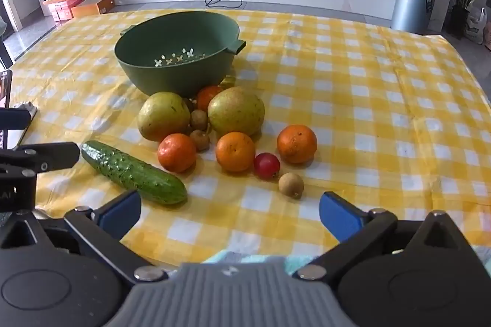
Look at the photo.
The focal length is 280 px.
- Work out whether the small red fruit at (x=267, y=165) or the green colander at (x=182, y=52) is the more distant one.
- The green colander.
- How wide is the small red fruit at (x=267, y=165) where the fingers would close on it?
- 3 centimetres.
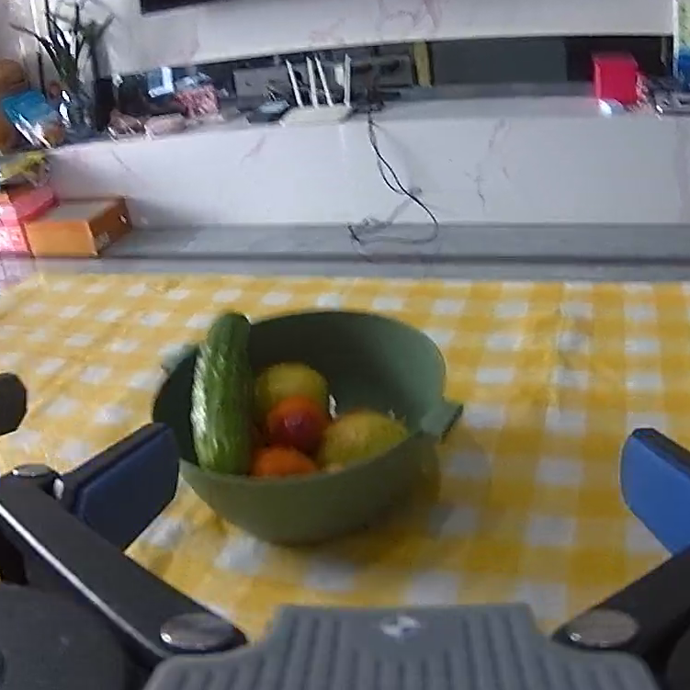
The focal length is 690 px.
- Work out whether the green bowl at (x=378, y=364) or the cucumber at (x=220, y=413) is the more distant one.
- The green bowl.
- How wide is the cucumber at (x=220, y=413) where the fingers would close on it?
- 4 centimetres.
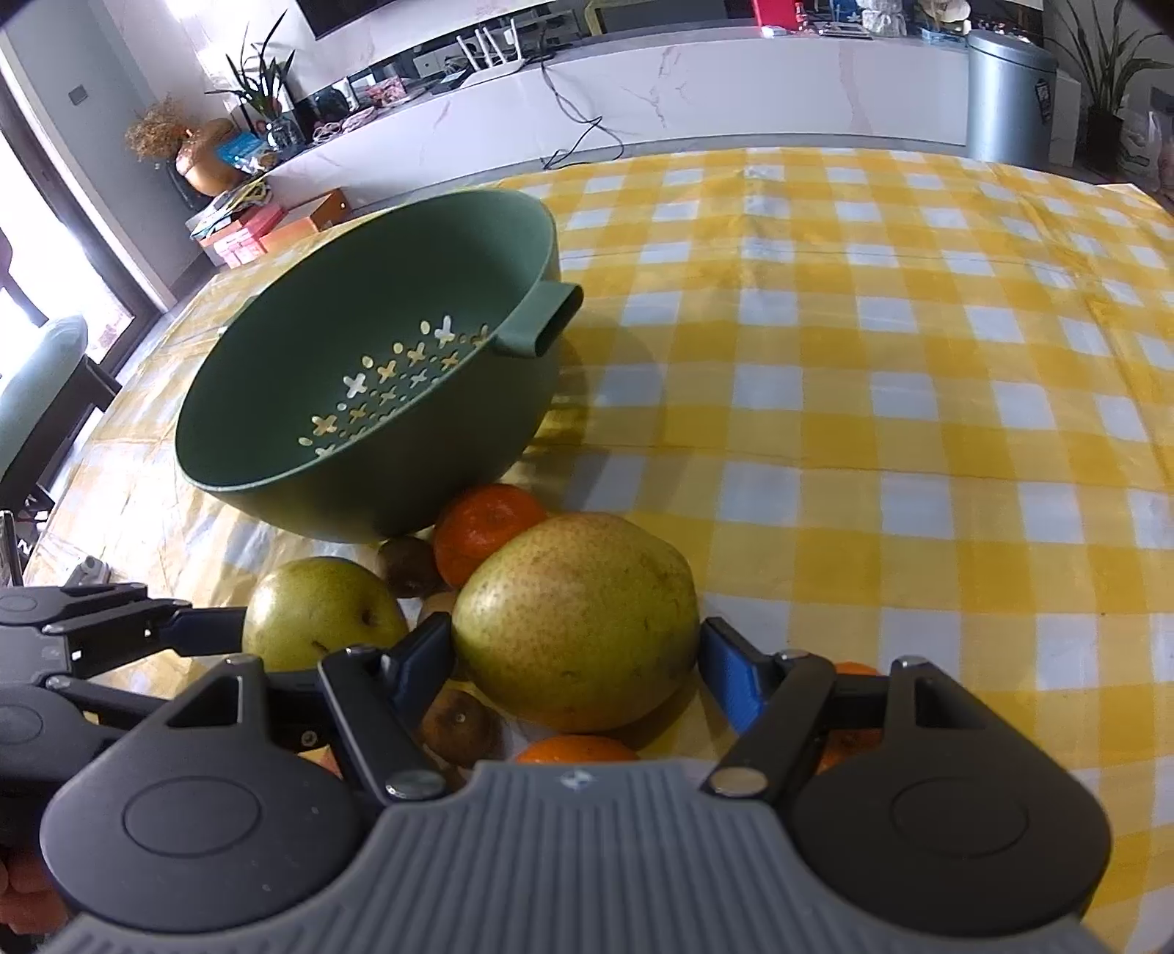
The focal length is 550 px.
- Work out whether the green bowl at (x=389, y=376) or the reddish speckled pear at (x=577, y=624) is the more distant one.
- The green bowl.
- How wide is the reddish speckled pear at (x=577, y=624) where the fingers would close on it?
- 6 centimetres.
